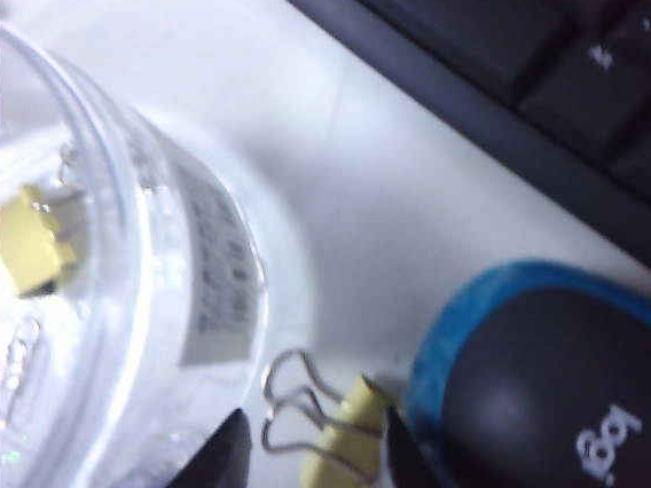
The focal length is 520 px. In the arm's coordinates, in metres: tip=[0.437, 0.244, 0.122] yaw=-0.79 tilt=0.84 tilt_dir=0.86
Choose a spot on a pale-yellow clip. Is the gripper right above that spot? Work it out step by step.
Pale-yellow clip: at (344, 442)
Where the gripper would land: (343, 402)
Offset right in the image ≈ -0.001 m
Offset up in the image ≈ -0.009 m
Image right, in the arm's axes = (cos(yaw), sin(yaw)) = (cos(-0.79), sin(-0.79)) = (0.704, -0.710)
Image up, in the arm's axes = (-sin(yaw), cos(yaw)) = (0.710, 0.704)
Move = offset right × image right + offset up × image up = -0.001 × (0.704, -0.710) + (-0.009) × (0.710, 0.704) = (-0.007, -0.006) m
Goal = tip + move = (0.437, 0.244) + (-0.007, -0.006) = (0.430, 0.238) m
Length of the move = √((-0.007)² + (-0.006)²) = 0.009 m
Lined up (within 0.02 m)? 0.009 < 0.02, so yes
